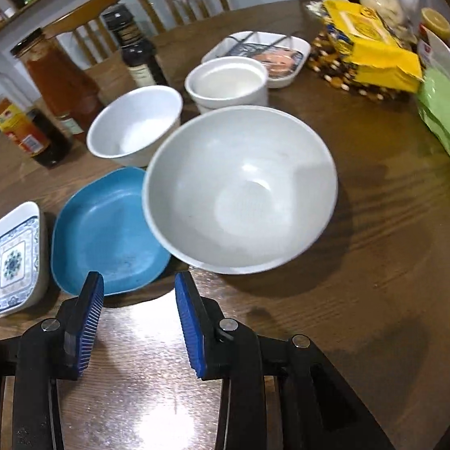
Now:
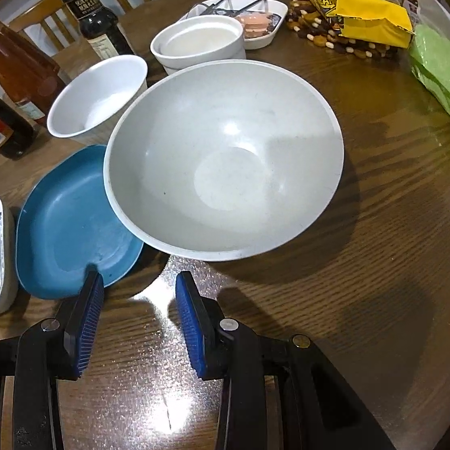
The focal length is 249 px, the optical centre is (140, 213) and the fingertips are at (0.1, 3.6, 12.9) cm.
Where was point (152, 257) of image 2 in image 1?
[174, 268]
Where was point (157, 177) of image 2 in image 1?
[185, 202]
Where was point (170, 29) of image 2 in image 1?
[203, 66]
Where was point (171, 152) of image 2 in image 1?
[198, 182]
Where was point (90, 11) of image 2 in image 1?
[132, 42]
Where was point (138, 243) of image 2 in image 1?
[165, 255]
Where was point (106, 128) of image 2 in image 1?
[143, 154]
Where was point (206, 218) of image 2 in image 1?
[223, 239]
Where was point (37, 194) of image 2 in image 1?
[73, 204]
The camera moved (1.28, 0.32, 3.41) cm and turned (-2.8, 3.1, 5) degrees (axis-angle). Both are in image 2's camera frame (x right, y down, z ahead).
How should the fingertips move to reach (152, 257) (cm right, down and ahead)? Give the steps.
Match in image 1: (174, 268)
Lens distortion: too large to triangulate
Depth by eye ≈ 17.7 cm
Right of the camera = (x - centre x) × depth / focal length = (152 - 140) × 17.7 / 249 = 0.9 cm
Down from the camera = (y - centre y) × depth / focal length = (257 - 213) × 17.7 / 249 = 3.1 cm
Offset = (right, down, depth) - fingertips = (0.9, 3.1, 17.7) - (0.1, 3.6, 12.9) = (0.8, -0.5, 4.8) cm
Between the fingers? no
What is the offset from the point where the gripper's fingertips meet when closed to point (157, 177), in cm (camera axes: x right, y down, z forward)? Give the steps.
Match in image 1: (185, 202)
Lens distortion: small
Without the rotation = (185, 202) rotated by (2.8, -3.1, -5) degrees = (170, 187)
Disparity in x = 170 - 157 = 13 px
Pixels from centre = 170 - 140 = 30 px
Depth = (focal length × move right - pixels from centre × move ahead) / disparity = (249 × 1.28 - 30 × 3.41) / 13 = (318.72 - 102.3) / 13 = 216.42 / 13 = 16.6 cm
Right of the camera = (x - centre x) × depth / focal length = (157 - 140) × 16.6 / 249 = 1.1 cm
Down from the camera = (y - centre y) × depth / focal length = (177 - 213) × 16.6 / 249 = -2.4 cm
Offset = (right, down, depth) - fingertips = (1.1, -2.4, 16.6) - (0.1, 3.6, 12.9) = (1.0, -6.0, 3.7) cm
Between the fingers? no
